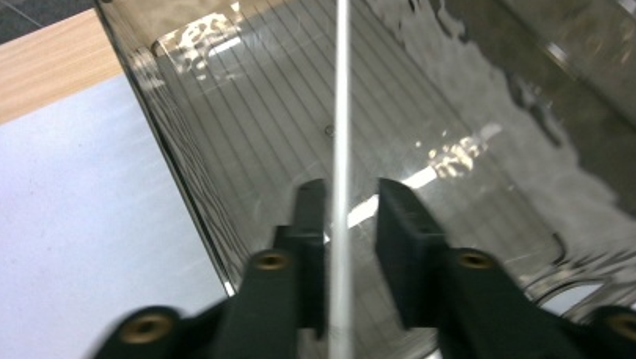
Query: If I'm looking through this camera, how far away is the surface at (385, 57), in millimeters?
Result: 225 mm
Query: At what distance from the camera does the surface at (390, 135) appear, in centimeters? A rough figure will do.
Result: 20 cm
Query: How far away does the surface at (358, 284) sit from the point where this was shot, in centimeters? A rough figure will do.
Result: 17 cm
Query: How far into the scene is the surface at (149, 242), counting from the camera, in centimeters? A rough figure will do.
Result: 19 cm
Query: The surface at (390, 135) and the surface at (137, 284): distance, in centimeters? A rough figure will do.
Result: 16 cm
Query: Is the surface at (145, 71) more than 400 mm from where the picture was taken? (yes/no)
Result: no
